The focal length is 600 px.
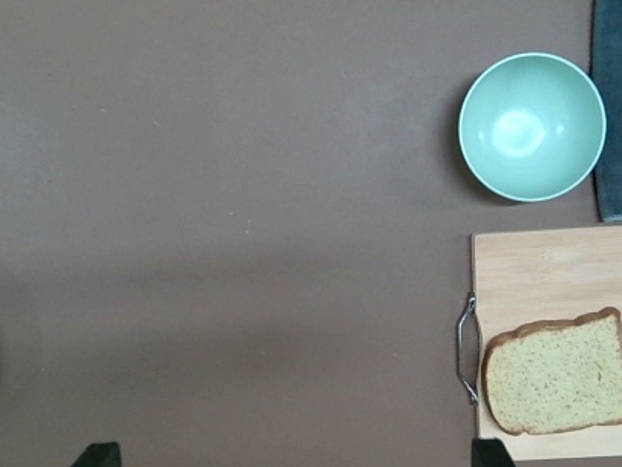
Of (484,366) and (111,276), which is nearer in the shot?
(484,366)

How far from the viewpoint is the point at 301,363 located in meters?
0.613

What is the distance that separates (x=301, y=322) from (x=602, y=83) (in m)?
0.381

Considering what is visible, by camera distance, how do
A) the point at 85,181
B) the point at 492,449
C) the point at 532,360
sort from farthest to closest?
the point at 85,181
the point at 532,360
the point at 492,449

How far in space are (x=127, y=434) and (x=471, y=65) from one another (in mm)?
517

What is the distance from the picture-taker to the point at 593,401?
574 mm

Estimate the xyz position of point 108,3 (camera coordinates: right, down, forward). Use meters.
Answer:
(-0.199, -0.226, 0.590)

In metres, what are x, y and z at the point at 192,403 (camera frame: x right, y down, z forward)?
(-0.123, 0.178, 0.624)

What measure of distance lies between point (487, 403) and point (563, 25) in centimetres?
37.8

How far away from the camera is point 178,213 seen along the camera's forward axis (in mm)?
605

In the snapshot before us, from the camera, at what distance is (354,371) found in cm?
61.0

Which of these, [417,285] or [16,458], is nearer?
[417,285]

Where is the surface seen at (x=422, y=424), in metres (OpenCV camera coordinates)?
(0.116, 0.199, 0.611)

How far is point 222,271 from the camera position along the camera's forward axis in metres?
0.608

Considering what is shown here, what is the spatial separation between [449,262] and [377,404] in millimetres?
166

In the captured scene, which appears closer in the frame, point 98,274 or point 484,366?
point 484,366

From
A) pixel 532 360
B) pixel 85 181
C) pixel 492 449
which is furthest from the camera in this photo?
pixel 85 181

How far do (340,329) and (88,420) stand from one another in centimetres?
28.4

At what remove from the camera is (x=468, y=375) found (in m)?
0.600

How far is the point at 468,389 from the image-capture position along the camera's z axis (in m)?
0.600

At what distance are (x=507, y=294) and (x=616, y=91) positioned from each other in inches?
8.90

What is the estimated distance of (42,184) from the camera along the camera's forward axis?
61.1 centimetres

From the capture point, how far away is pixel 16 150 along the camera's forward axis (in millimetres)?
610
